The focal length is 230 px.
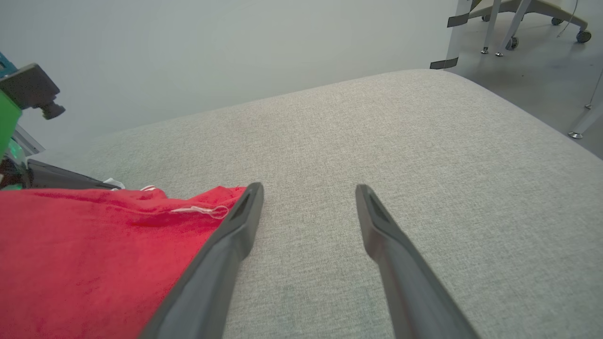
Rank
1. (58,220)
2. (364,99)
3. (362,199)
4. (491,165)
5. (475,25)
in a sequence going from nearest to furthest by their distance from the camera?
(362,199) < (58,220) < (491,165) < (364,99) < (475,25)

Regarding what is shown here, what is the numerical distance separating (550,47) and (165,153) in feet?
7.11

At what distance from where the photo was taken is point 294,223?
191mm

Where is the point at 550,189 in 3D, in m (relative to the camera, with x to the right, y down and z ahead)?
(0.210, 0.017, 0.186)

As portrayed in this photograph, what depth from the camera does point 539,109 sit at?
0.98m

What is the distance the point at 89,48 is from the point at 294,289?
0.67 meters

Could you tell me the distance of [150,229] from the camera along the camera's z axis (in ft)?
0.49

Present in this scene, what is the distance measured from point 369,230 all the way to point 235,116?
0.32m

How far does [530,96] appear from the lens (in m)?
1.06

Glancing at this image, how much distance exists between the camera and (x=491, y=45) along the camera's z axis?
1.50m

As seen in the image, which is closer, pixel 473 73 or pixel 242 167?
pixel 242 167

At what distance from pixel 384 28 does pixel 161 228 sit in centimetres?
55.5

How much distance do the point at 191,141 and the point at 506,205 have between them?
344 millimetres

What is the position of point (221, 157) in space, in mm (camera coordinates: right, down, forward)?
(-93, -13, 271)

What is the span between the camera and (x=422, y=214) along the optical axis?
0.18 metres

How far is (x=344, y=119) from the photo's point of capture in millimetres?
295

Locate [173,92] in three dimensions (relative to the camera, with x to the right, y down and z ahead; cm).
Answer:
(-32.0, -19.1, 57.5)

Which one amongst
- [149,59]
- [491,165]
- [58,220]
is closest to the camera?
[58,220]

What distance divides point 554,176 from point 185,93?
0.67 meters

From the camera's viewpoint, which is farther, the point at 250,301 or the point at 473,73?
the point at 473,73

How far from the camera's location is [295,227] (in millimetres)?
188

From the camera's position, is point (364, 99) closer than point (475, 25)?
Yes

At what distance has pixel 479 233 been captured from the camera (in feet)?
0.55
